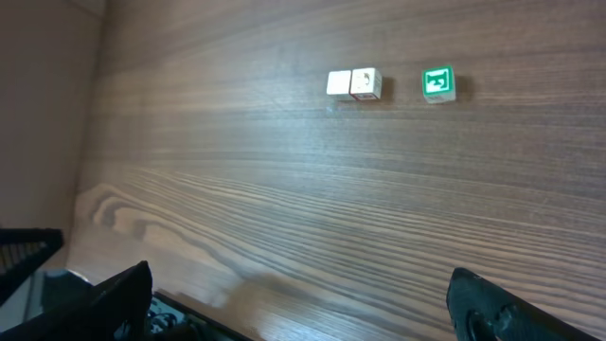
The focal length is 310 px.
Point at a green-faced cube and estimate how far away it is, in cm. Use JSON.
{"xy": [438, 77], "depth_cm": 32.7}
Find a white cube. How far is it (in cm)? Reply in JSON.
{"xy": [366, 79], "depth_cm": 36.9}
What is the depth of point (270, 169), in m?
0.471
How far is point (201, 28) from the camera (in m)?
0.598
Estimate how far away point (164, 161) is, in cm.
61.8
